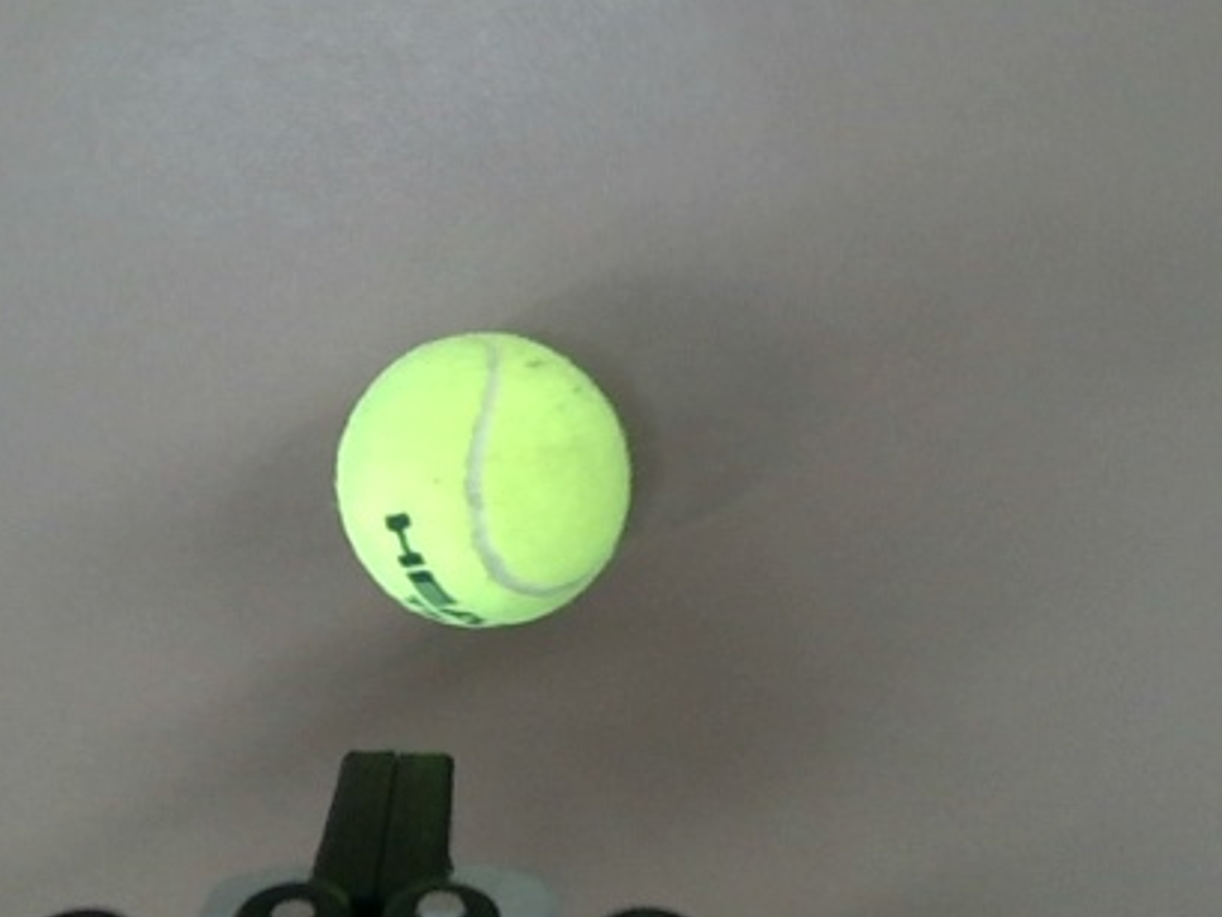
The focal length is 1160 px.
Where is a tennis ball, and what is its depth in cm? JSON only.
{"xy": [479, 455], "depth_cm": 23.8}
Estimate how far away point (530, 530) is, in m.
0.24
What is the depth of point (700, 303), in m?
0.29
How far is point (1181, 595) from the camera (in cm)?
29.5
